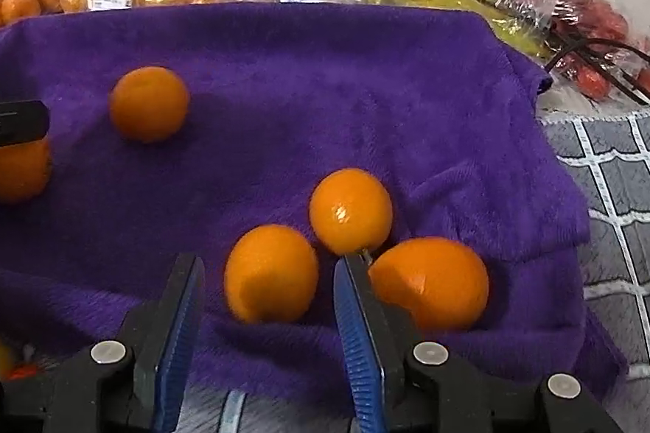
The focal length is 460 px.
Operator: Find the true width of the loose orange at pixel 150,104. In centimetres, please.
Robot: 4.2 centimetres
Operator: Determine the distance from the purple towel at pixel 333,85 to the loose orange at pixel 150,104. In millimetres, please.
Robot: 102 millimetres
